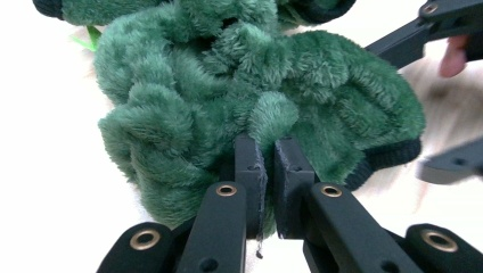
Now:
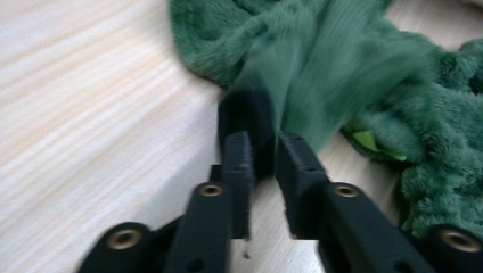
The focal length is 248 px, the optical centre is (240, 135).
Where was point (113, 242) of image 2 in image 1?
on the gripper
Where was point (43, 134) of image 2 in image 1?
out of view
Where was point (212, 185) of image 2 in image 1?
on the gripper
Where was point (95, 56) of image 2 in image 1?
out of view
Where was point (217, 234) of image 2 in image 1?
on the gripper
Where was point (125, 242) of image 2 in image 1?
on the gripper
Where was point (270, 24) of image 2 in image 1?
out of view
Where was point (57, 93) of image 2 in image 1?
out of view
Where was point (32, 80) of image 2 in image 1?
out of view
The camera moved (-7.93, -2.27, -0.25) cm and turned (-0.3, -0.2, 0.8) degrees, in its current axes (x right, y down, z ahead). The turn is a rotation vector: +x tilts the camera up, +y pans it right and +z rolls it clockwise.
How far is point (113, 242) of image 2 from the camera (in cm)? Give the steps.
Same point in image 1: it moves with the camera, so can't triangulate
Depth by eye ~ 5.6 cm
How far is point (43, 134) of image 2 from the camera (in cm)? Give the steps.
Same point in image 1: out of view, so can't triangulate
Depth by eye ~ 12.3 cm
